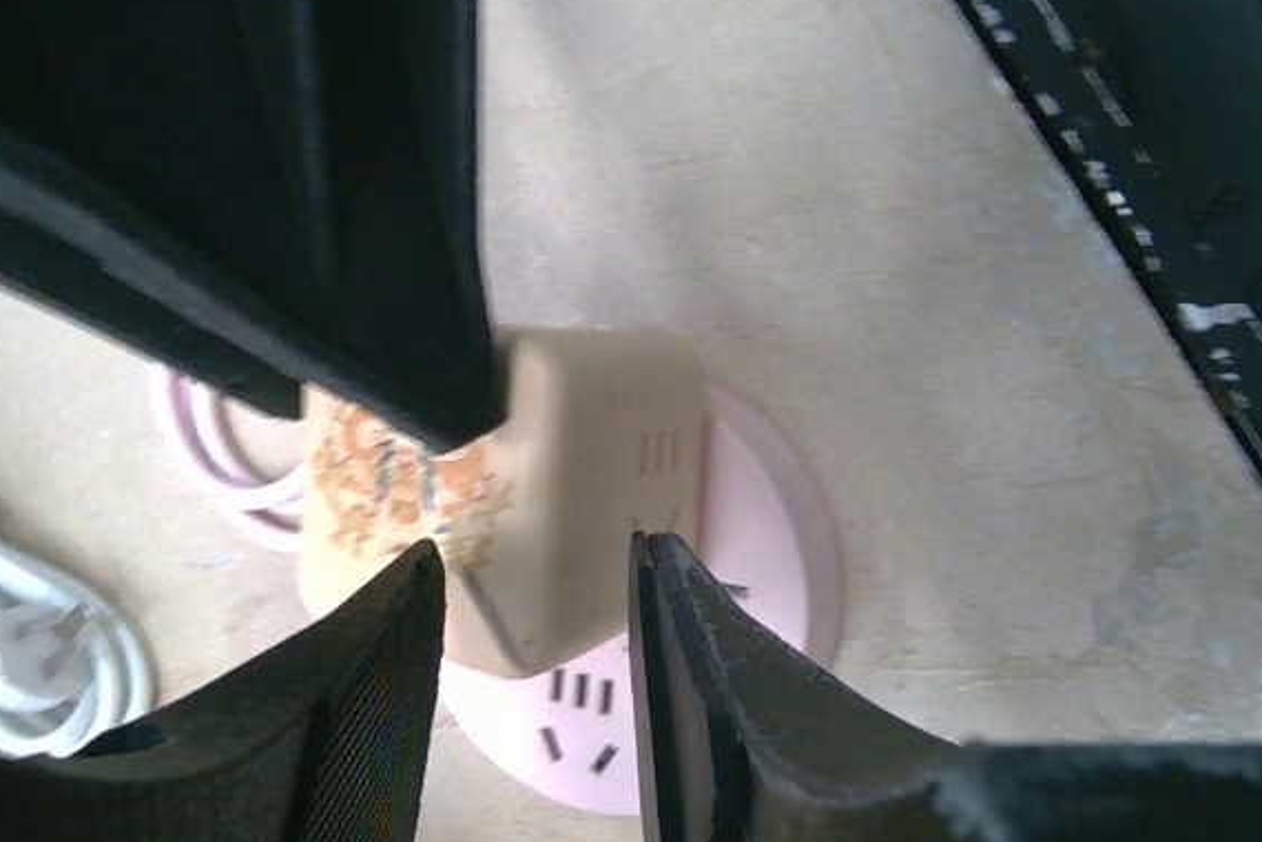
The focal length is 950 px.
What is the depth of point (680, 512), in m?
0.187
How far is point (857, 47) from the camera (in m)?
0.214
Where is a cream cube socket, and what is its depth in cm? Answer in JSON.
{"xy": [530, 504], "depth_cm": 14.9}
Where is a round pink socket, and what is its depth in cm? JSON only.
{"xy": [550, 723], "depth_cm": 21.9}
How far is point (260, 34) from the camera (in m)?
0.107
